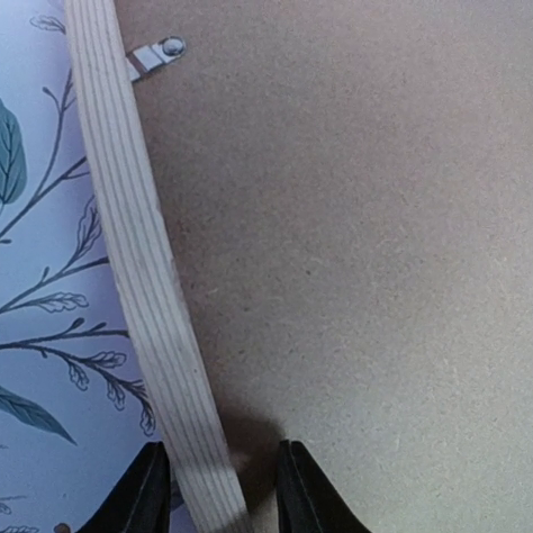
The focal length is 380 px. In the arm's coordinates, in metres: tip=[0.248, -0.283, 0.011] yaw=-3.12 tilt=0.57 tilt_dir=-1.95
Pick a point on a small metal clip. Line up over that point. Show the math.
Small metal clip: pixel (152, 56)
Where the gripper would land: (224, 458)
Offset right in the picture ≈ -0.021 m
Offset up in the picture ≈ 0.112 m
Picture right, in the arm's axes = (cos(yaw), sin(yaw)) = (cos(-3.12), sin(-3.12)) = (-1.000, -0.022)
Picture up, in the arm's axes = (-sin(yaw), cos(yaw)) = (0.022, -1.000)
Move = offset right * picture right + offset up * picture up = -0.021 * (-1.000, -0.022) + 0.112 * (0.022, -1.000) = (0.023, -0.112) m
New position = tip + move = (0.248, -0.283) + (0.023, -0.112) = (0.271, -0.395) m
Distance to move = sqrt(0.023^2 + (-0.112)^2) = 0.114 m
Lined up before the move (within 0.02 m)? 0.114 >= 0.02, so no
